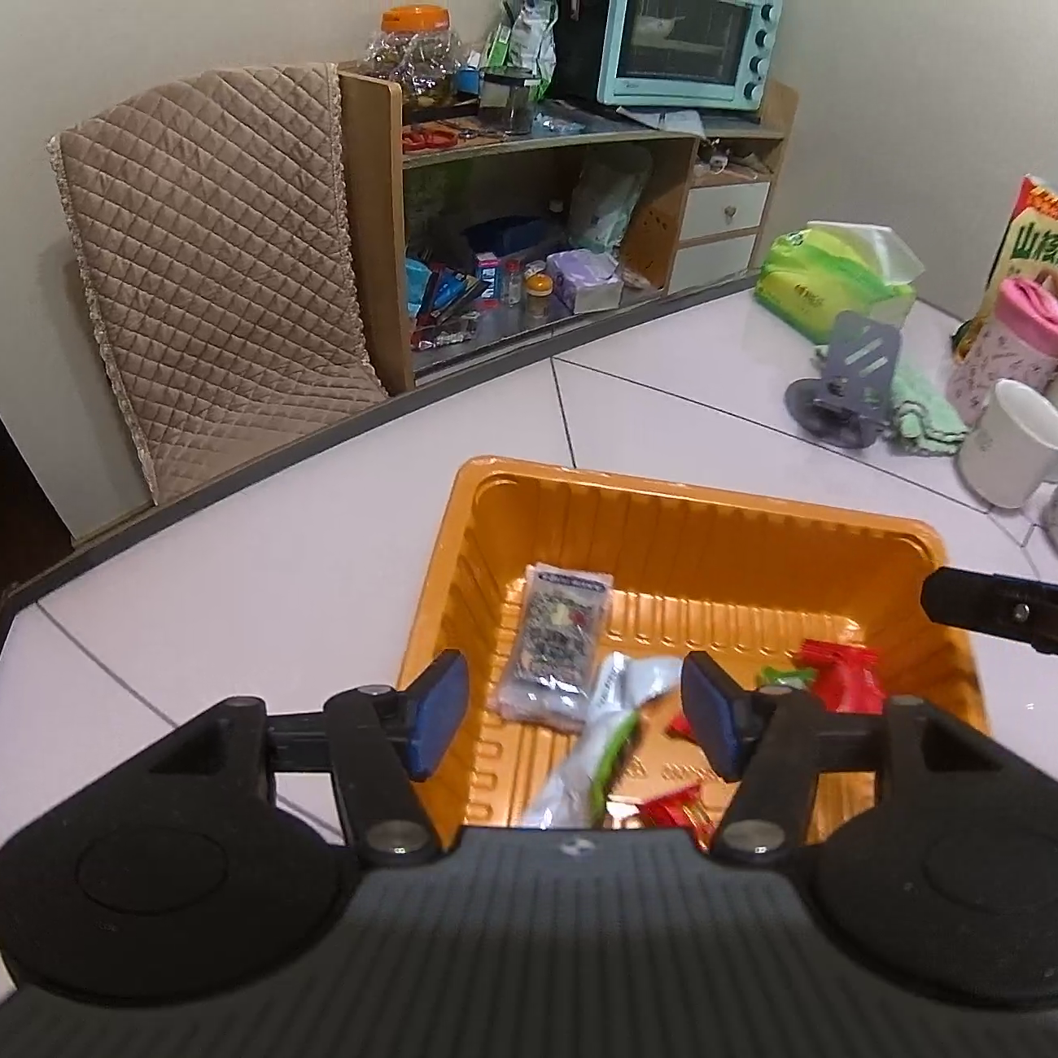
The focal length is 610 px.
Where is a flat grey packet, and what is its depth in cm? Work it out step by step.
Pixel: (560, 644)
Endpoints: (515, 637), (596, 655)
Span in the image = sqrt((596 - 515)^2 + (655 - 637)^2) = 83 px
Actual span ≈ 4.0 cm
Depth = focal length * actual span / span in the image = 610 * 4.0 / 83 = 29.4 cm
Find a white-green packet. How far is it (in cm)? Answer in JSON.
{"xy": [592, 762], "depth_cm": 24.6}
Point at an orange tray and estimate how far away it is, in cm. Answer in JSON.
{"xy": [698, 522], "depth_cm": 31.2}
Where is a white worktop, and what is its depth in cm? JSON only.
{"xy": [283, 570], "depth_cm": 32.7}
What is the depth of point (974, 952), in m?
0.04
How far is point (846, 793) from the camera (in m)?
0.27
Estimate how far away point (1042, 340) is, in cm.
41.0
